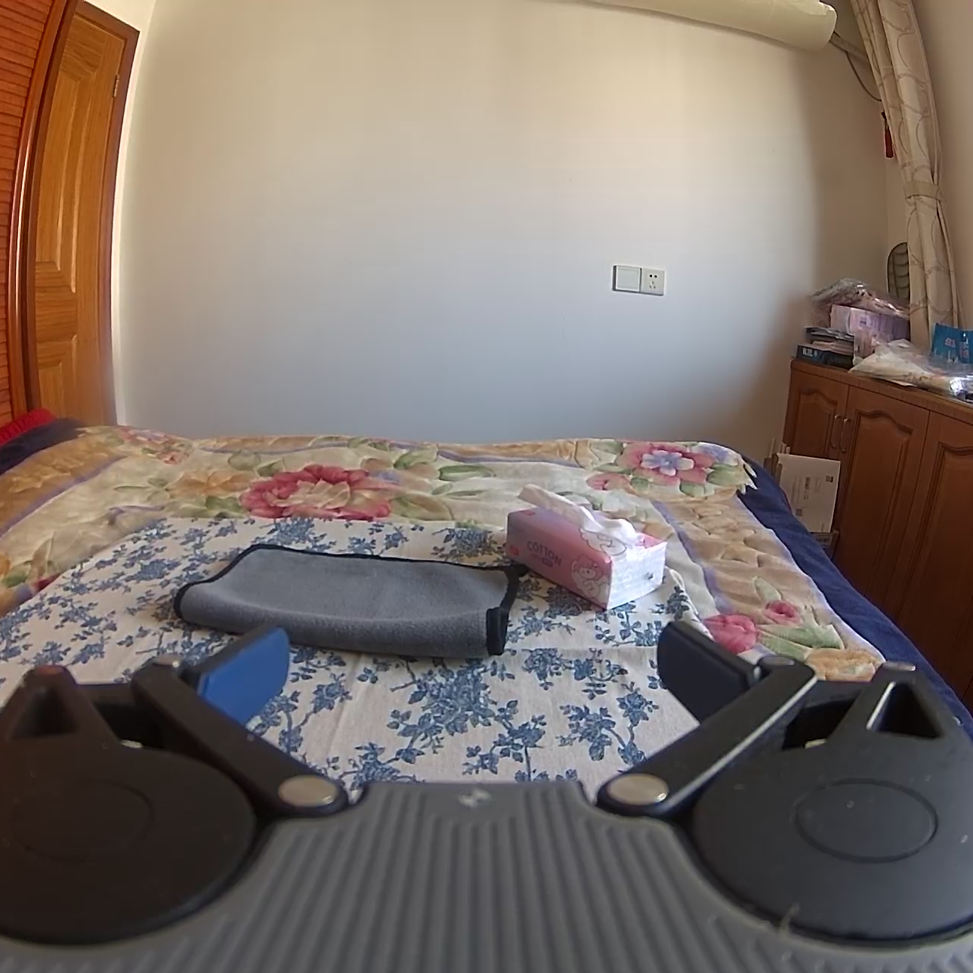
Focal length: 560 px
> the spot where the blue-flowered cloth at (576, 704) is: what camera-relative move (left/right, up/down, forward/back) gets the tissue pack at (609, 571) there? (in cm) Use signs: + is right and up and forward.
[-5.2, -8.5, -12.7]
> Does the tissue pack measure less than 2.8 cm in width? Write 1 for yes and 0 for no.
0
